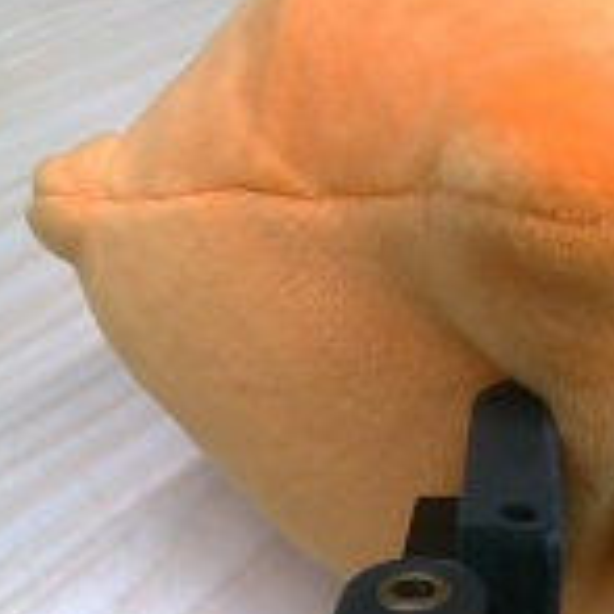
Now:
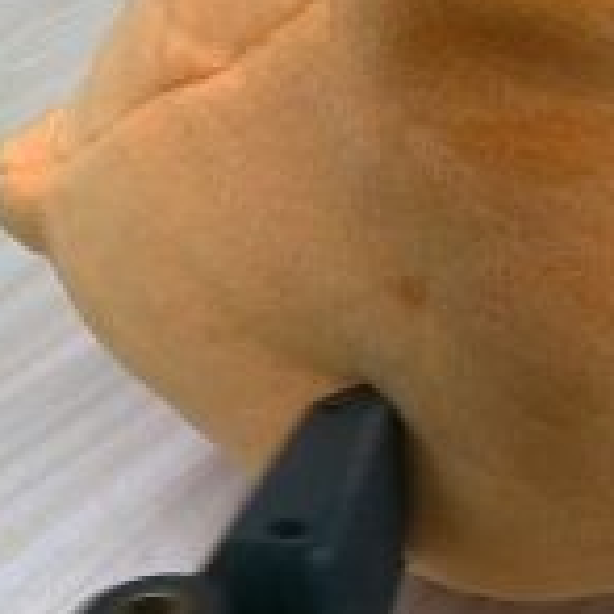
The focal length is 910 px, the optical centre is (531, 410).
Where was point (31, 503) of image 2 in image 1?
[15, 481]
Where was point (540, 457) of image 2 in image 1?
moved
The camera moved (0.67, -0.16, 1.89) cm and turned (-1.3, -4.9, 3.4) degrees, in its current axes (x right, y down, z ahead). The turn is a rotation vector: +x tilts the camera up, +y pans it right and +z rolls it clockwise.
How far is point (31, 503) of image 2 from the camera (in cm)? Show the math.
Match in image 1: (15, 481)
Lens distortion: small
With the camera's turn undone = (15, 481) rotated by (1.3, 4.9, -3.4) degrees = (118, 485)
Parallax in x = 118 - 31 = 87 px
Pixels from centre = 118 - 531 = -413 px
Depth = (focal length * move right - pixels from centre * move ahead) / parallax = (910 * 0.67 - (-413) * 1.89) / 87 = (609.7 - (-780.57)) / 87 = 1390.27 / 87 = 16.0 cm
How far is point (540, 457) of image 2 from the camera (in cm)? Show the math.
Match in image 1: it moved, so can't triangulate
Depth ~ 8.8 cm
